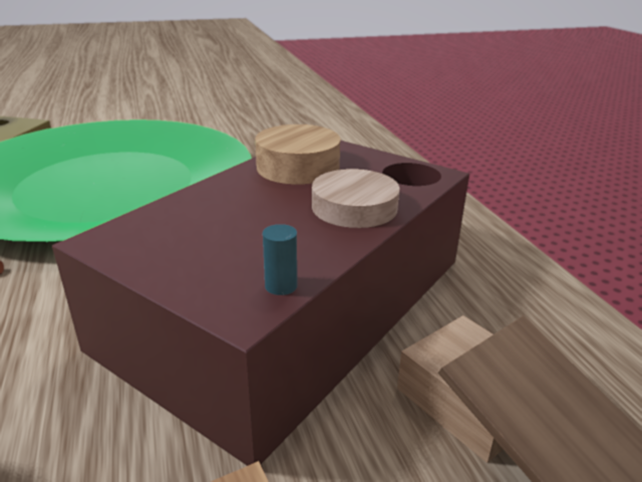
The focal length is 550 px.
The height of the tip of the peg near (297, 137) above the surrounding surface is 0.02 m.
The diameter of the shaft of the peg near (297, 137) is 0.05 m.
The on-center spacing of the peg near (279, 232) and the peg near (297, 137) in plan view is 0.12 m.
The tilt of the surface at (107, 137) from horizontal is 16 degrees.
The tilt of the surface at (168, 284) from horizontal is 0 degrees.
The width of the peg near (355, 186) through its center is 0.04 m.
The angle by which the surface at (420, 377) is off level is 90 degrees.
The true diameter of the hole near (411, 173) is 0.03 m.
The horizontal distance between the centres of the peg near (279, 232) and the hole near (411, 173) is 0.13 m.
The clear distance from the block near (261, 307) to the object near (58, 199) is 0.04 m.
